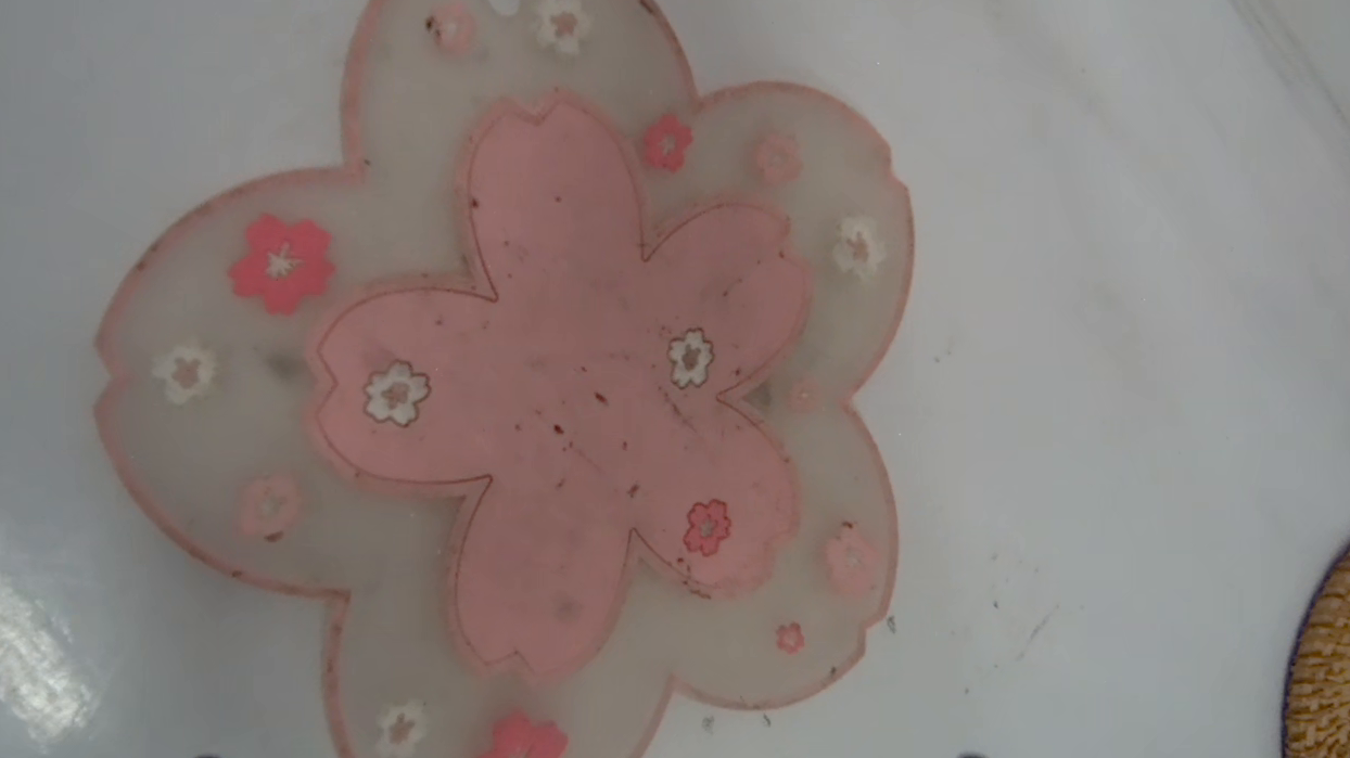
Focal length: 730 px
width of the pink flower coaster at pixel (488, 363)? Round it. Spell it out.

fifteen centimetres

